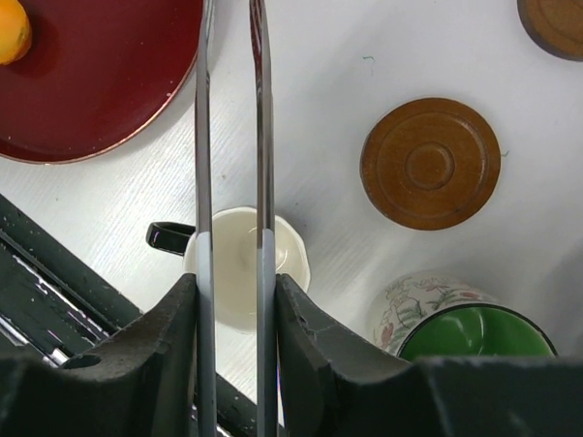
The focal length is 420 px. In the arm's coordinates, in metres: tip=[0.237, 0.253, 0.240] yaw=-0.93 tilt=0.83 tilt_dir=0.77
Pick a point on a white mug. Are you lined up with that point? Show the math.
White mug: pixel (287, 254)
Spot straight below the gripper: (277, 236)
Offset right in the image ≈ 0.013 m
Offset up in the image ≈ -0.003 m
Image right, in the arm's axes = (cos(yaw), sin(yaw)) = (cos(-0.93), sin(-0.93)) = (0.598, -0.802)
Image up, in the arm's axes = (-sin(yaw), cos(yaw)) = (0.802, 0.598)
Move = offset right × image right + offset up × image up = 0.013 × (0.598, -0.802) + (-0.003) × (0.802, 0.598) = (0.005, -0.012) m
Target = tip + move = (0.237, 0.253) + (0.005, -0.012) = (0.242, 0.241) m
Distance to move = √(0.005² + (-0.012)²) = 0.013 m
Lined up (within 0.02 m)? 0.013 < 0.02, so yes
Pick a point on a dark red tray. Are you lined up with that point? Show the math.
Dark red tray: pixel (94, 87)
Spot straight below the gripper: (277, 236)
Offset right in the image ≈ -0.170 m
Offset up in the image ≈ 0.138 m
Image right, in the arm's axes = (cos(yaw), sin(yaw)) = (cos(-0.93), sin(-0.93)) = (0.598, -0.802)
Image up, in the arm's axes = (-sin(yaw), cos(yaw)) = (0.802, 0.598)
Move = offset right × image right + offset up × image up = -0.170 × (0.598, -0.802) + 0.138 × (0.802, 0.598) = (0.009, 0.219) m
Target = tip + move = (0.237, 0.253) + (0.009, 0.219) = (0.246, 0.472) m
Distance to move = √(0.009² + 0.219²) = 0.219 m
Lined up (within 0.02 m)? 0.219 ≥ 0.02, so no
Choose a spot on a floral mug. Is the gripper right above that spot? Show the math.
Floral mug: pixel (467, 334)
Spot straight below the gripper: (277, 236)
Offset right in the image ≈ 0.138 m
Offset up in the image ≈ -0.063 m
Image right, in the arm's axes = (cos(yaw), sin(yaw)) = (cos(-0.93), sin(-0.93)) = (0.598, -0.802)
Image up, in the arm's axes = (-sin(yaw), cos(yaw)) = (0.802, 0.598)
Move = offset right × image right + offset up × image up = 0.138 × (0.598, -0.802) + (-0.063) × (0.802, 0.598) = (0.032, -0.148) m
Target = tip + move = (0.237, 0.253) + (0.032, -0.148) = (0.269, 0.105) m
Distance to move = √(0.032² + (-0.148)²) = 0.151 m
Lined up (within 0.02 m)? 0.151 ≥ 0.02, so no
